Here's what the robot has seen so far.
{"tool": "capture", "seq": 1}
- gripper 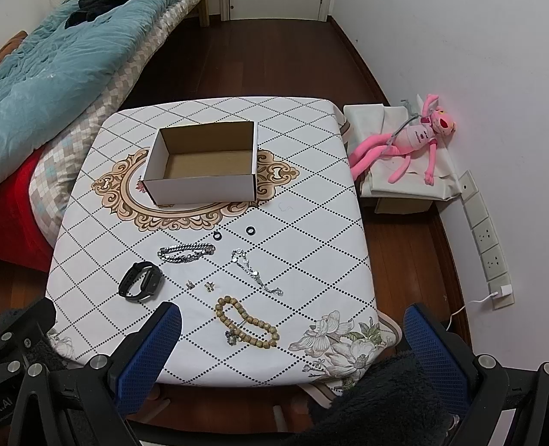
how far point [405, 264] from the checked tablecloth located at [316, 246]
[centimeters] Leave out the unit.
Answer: 61.1
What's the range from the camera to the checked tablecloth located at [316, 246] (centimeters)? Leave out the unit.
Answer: 40.4
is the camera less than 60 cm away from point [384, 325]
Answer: Yes.
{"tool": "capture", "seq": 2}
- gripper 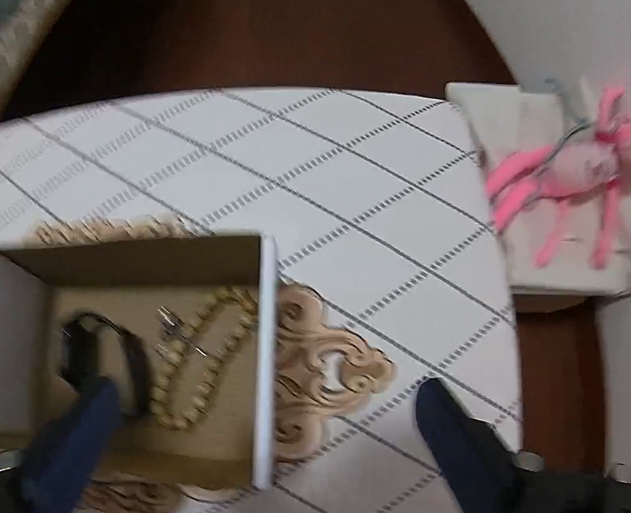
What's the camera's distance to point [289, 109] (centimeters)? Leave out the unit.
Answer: 30.5
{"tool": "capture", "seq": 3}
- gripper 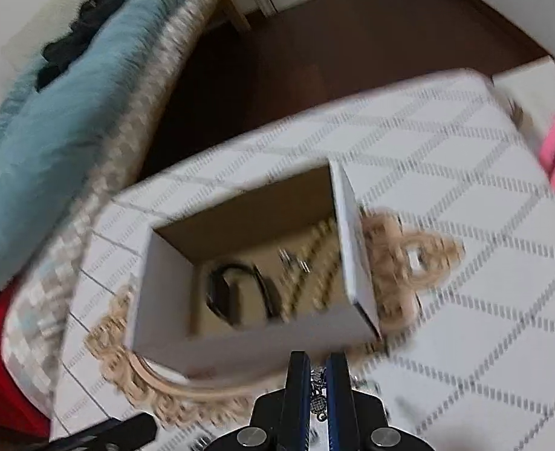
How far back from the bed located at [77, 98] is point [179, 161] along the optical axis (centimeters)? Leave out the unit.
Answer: 77.5
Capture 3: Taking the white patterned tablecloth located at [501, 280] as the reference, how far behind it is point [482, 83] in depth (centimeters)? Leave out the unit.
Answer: 12.5
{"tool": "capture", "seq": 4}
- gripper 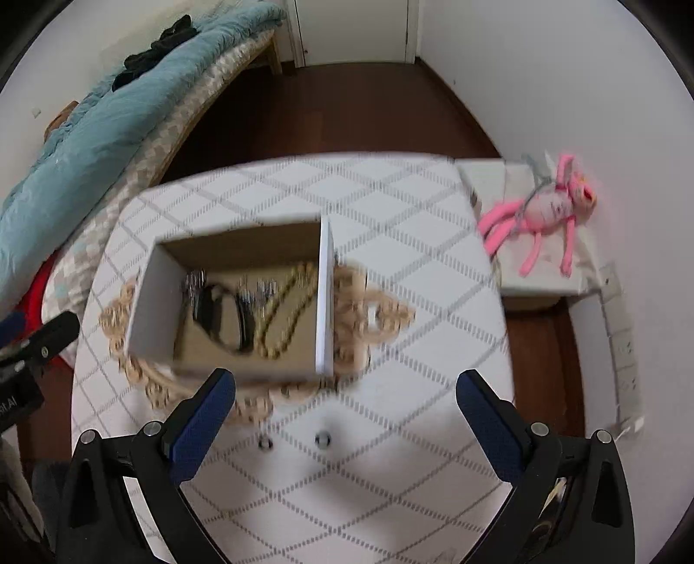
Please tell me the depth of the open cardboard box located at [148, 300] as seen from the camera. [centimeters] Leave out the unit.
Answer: 20.4
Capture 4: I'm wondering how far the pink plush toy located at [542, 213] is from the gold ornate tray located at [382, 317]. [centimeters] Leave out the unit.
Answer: 59.0
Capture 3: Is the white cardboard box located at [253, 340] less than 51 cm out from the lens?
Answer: Yes.
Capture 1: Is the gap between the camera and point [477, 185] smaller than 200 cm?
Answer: Yes.
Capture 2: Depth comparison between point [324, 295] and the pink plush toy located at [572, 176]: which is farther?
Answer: pink plush toy located at [572, 176]
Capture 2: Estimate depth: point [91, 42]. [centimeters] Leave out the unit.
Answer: 97.4
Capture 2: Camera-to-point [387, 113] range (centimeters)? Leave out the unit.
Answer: 31.0
